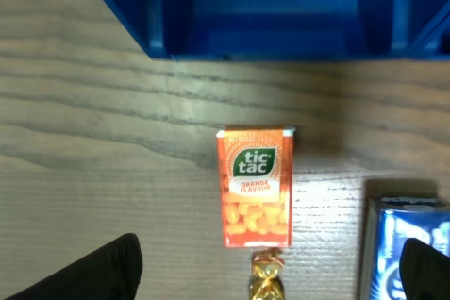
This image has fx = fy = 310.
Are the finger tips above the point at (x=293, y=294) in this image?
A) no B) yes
B) yes
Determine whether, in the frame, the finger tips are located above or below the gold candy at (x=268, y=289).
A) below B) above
B) above
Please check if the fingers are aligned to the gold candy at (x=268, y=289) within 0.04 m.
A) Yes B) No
B) No
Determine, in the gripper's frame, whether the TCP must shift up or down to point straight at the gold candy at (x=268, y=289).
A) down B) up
A) down
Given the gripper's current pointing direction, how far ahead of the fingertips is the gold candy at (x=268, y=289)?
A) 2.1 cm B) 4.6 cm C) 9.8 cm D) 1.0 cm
B) 4.6 cm
